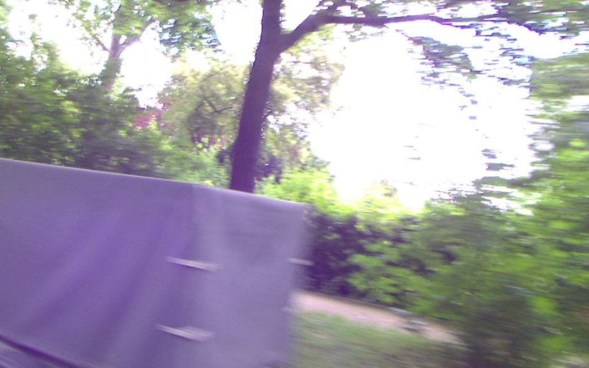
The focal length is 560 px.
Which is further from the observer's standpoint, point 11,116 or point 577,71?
point 11,116

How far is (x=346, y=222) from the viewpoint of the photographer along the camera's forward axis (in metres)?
11.3

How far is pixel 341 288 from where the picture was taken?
1123cm

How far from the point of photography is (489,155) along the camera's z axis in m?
6.11

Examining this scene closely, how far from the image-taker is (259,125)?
7140 mm

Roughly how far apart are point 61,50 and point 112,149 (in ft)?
20.4

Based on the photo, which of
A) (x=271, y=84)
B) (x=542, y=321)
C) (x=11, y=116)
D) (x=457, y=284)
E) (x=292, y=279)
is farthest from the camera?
(x=11, y=116)

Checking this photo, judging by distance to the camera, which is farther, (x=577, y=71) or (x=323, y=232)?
(x=323, y=232)

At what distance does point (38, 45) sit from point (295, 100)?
770 centimetres

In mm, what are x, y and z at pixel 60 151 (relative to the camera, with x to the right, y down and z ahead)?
(-2899, -384, 6669)

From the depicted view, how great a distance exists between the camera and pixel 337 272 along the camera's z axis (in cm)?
1187

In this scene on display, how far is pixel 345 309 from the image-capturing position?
30.7ft

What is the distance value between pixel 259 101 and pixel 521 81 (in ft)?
10.8

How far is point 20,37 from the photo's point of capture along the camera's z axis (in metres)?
12.0

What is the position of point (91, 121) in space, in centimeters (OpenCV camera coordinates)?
(-282, -85, 754)

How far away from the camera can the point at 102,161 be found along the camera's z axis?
6218mm

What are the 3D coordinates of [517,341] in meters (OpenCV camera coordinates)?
(1.99, 1.38, 5.31)

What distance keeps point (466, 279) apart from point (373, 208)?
493cm

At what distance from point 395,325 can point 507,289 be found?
2.63 meters

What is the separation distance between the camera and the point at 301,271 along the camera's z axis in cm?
328

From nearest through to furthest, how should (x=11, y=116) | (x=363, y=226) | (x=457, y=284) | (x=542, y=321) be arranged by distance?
(x=542, y=321)
(x=457, y=284)
(x=11, y=116)
(x=363, y=226)

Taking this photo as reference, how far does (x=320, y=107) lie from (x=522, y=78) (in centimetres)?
1398

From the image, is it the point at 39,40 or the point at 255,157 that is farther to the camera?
the point at 39,40
